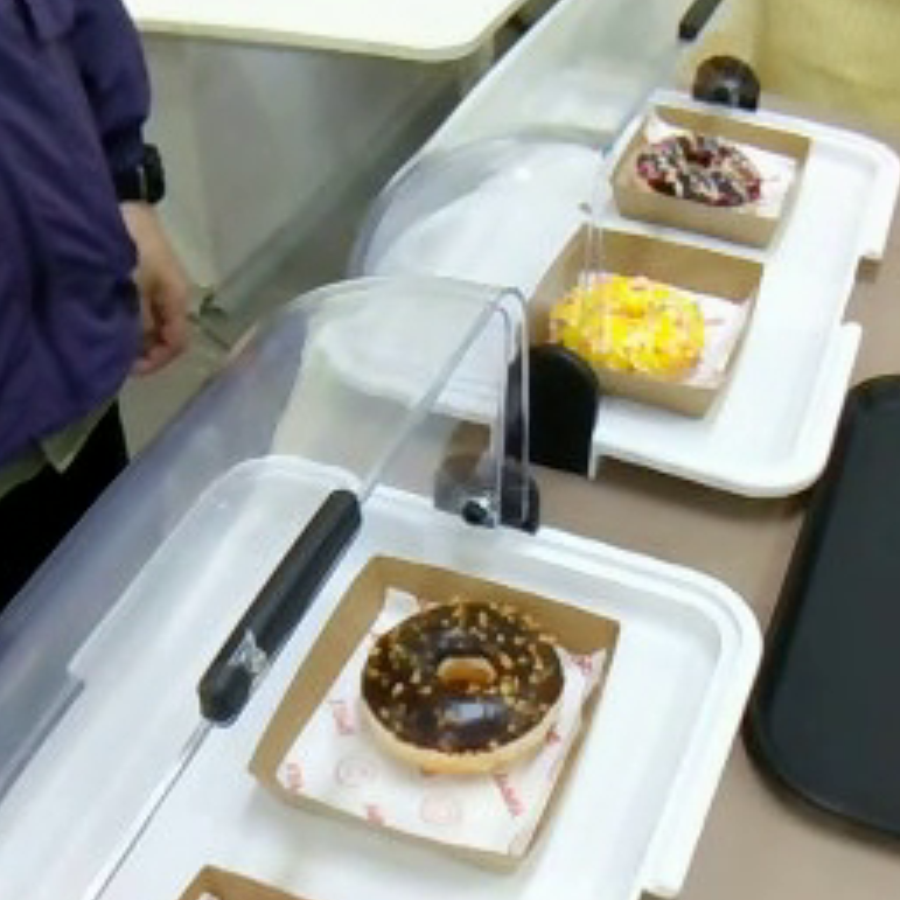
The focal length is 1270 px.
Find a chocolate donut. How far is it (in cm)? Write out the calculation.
Location: (464, 681)
Edges: (362, 686), (562, 686)
Apparent span = 562 − 362 = 200 px
Physical span ≈ 9.1 cm
Distance = focal length × physical span ÷ apparent span = 1270 × 9.1 ÷ 200 = 57.8 cm
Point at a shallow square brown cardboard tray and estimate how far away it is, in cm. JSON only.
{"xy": [572, 628], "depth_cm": 61.1}
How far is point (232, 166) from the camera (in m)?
2.221
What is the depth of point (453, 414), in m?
0.723
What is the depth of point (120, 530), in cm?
60.4
